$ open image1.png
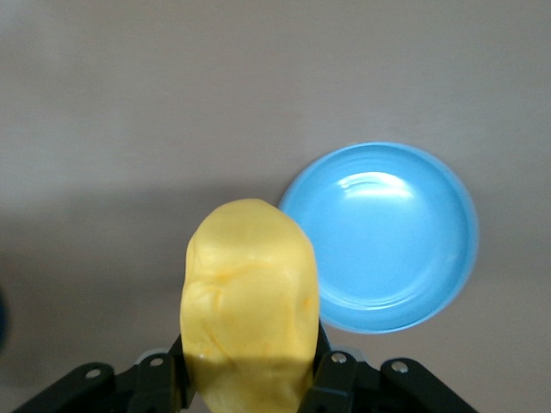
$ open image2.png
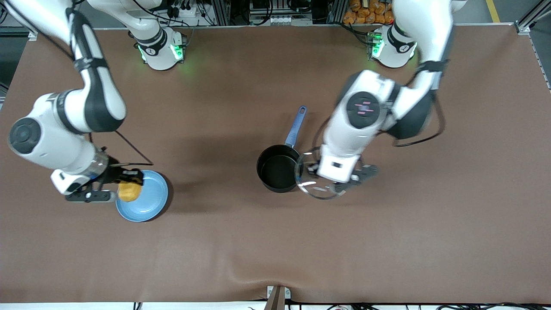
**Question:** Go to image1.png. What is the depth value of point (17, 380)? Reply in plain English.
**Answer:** Around 42.0 cm.

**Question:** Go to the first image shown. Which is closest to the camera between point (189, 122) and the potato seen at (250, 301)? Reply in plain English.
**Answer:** The potato seen at (250, 301) is closest.

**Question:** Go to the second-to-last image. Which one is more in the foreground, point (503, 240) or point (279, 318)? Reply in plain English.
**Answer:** That would be point (279, 318).

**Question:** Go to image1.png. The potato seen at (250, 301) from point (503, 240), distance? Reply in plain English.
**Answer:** I get 33.9 cm.

